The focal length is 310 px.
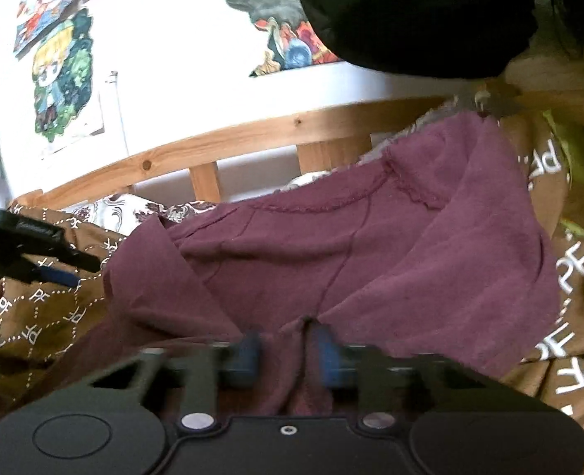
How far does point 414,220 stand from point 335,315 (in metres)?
0.104

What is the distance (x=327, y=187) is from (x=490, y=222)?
0.173 m

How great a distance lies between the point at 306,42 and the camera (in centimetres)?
49.3

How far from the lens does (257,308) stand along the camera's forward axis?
0.255m

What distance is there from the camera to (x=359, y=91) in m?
0.510

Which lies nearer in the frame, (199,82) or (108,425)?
(108,425)

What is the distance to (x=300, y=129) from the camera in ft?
1.579

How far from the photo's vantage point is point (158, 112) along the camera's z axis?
22.21 inches

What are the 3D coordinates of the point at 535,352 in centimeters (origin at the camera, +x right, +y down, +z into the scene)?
(12.0, 5.3, 10.8)

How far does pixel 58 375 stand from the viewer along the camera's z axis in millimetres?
214

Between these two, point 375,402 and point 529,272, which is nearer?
point 375,402

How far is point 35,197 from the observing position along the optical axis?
0.585 metres

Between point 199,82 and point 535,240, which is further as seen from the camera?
point 199,82

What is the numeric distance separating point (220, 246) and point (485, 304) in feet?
0.804

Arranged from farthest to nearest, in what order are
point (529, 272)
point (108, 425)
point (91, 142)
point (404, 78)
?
point (91, 142)
point (404, 78)
point (529, 272)
point (108, 425)

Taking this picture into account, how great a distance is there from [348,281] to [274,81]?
441mm

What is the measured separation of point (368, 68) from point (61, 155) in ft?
2.444

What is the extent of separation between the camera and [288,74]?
0.517 metres

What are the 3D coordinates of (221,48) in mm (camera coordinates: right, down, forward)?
(-134, -371, 510)

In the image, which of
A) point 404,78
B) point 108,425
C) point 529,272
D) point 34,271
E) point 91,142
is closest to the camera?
point 108,425

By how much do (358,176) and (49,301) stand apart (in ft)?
1.463

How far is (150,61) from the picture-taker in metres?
0.527

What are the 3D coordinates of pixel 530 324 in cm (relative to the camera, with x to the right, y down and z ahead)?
(12.4, 4.2, 11.9)
